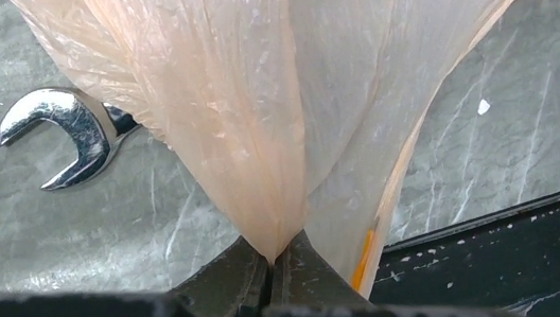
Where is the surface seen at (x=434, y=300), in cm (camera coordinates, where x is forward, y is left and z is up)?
(29.9, -10.3, -9.4)

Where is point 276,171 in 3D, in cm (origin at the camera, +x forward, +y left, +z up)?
(12.1, 0.1, -0.3)

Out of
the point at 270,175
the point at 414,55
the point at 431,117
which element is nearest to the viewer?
the point at 270,175

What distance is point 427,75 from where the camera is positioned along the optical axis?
0.669 ft

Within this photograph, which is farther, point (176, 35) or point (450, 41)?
point (450, 41)

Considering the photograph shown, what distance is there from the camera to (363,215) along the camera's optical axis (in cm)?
18.2

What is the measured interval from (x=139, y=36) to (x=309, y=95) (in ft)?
0.30

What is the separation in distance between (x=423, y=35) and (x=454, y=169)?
11.7cm

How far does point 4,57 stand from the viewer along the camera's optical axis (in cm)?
21.5

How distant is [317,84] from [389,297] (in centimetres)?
15.6

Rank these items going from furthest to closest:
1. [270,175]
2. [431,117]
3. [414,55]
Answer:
[431,117], [414,55], [270,175]

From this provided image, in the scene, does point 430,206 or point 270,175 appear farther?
point 430,206

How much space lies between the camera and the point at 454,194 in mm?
293

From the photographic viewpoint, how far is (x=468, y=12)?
0.674 ft

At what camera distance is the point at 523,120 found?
0.987 feet

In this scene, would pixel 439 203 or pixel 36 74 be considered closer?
pixel 36 74

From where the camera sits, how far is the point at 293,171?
0.405ft

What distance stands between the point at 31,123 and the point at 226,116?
136 mm

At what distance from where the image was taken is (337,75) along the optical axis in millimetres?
205

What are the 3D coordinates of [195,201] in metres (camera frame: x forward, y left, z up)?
(0.248, 0.045, -0.023)

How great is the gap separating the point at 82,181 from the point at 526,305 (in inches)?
11.96

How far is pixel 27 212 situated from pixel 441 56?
21.0cm

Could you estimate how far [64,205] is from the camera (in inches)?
9.05
